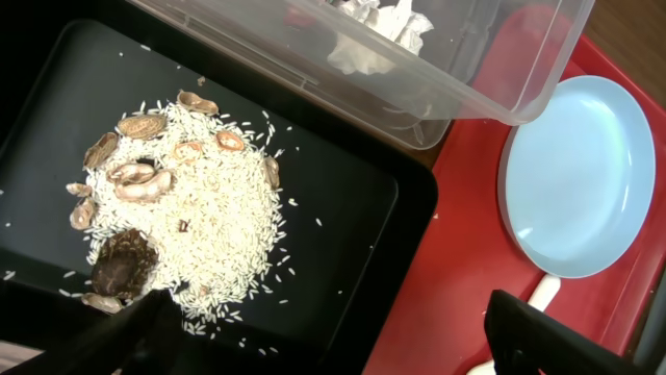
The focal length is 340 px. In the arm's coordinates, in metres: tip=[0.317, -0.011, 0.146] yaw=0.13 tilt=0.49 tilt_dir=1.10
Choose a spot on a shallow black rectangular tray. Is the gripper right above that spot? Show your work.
Shallow black rectangular tray: pixel (359, 186)
Where the gripper would land: (269, 223)
Offset right in the image ~ 0.069 m
Offset up in the image ~ 0.025 m
Image right, in the arm's axes = (cos(yaw), sin(yaw)) = (cos(0.13), sin(0.13)) = (0.992, 0.130)
Image up, in the arm's axes = (-sin(yaw), cos(yaw)) = (-0.130, 0.992)
Move = offset right * image right + offset up * image up = 0.069 * (0.992, 0.130) + 0.025 * (-0.130, 0.992) = (0.065, 0.034) m
Target = tip + move = (0.317, -0.011) + (0.065, 0.034) = (0.382, 0.023) m
Length of the move = sqrt(0.065**2 + 0.034**2) = 0.073 m
Lined up (within 0.02 m)? 0.073 >= 0.02, so no
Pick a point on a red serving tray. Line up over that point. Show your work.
Red serving tray: pixel (470, 261)
Where the gripper would land: (269, 223)
Offset right in the image ~ 0.176 m
Offset up in the image ~ -0.042 m
Image right, in the arm's axes = (cos(yaw), sin(yaw)) = (cos(0.13), sin(0.13)) = (0.992, 0.130)
Image up, in the arm's axes = (-sin(yaw), cos(yaw)) = (-0.130, 0.992)
Move = offset right * image right + offset up * image up = 0.176 * (0.992, 0.130) + (-0.042) * (-0.130, 0.992) = (0.180, -0.019) m
Target = tip + move = (0.317, -0.011) + (0.180, -0.019) = (0.497, -0.030) m
Length of the move = sqrt(0.180**2 + (-0.019)**2) = 0.181 m
Lined up before moving (within 0.02 m)? 0.181 >= 0.02, so no
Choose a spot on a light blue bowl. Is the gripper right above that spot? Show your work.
Light blue bowl: pixel (577, 186)
Where the gripper would land: (269, 223)
Offset right in the image ~ 0.296 m
Offset up in the image ~ 0.024 m
Image right, in the arm's axes = (cos(yaw), sin(yaw)) = (cos(0.13), sin(0.13)) = (0.992, 0.130)
Image up, in the arm's axes = (-sin(yaw), cos(yaw)) = (-0.130, 0.992)
Move = offset right * image right + offset up * image up = 0.296 * (0.992, 0.130) + 0.024 * (-0.130, 0.992) = (0.291, 0.062) m
Target = tip + move = (0.317, -0.011) + (0.291, 0.062) = (0.608, 0.051) m
Length of the move = sqrt(0.291**2 + 0.062**2) = 0.298 m
Lined up (within 0.02 m)? 0.298 >= 0.02, so no
